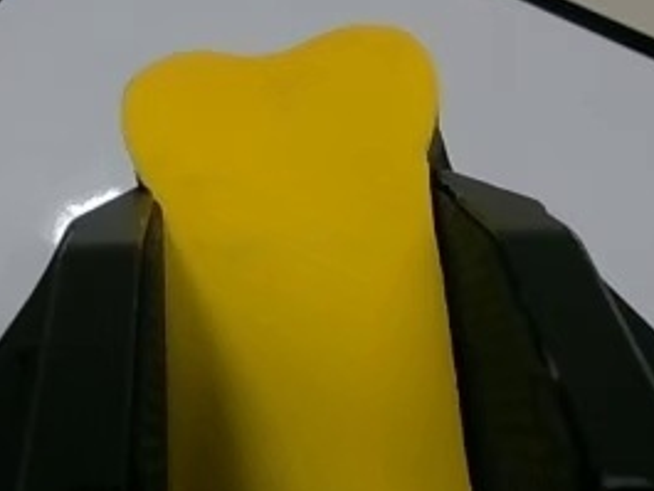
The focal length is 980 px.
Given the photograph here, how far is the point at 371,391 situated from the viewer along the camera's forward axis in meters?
0.088

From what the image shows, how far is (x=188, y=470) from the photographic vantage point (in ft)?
0.289

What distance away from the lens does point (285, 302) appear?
91mm

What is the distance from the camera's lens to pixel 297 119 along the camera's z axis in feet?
0.332

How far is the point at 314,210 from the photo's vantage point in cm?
9.6

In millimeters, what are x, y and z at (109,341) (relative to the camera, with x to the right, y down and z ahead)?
(-16, 7, 72)

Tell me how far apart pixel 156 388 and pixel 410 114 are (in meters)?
0.039

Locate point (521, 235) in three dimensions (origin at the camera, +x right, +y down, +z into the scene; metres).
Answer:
(0.016, -0.001, 0.085)

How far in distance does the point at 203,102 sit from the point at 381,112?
19 millimetres

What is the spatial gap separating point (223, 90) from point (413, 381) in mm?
37

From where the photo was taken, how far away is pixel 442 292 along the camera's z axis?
93mm

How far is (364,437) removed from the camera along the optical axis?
0.286 feet

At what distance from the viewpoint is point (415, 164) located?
98 millimetres

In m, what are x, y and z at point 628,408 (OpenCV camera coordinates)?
(0.020, 0.011, 0.070)

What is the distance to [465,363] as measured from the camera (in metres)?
0.090

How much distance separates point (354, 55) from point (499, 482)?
1.83 inches

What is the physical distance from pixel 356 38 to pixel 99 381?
0.054m
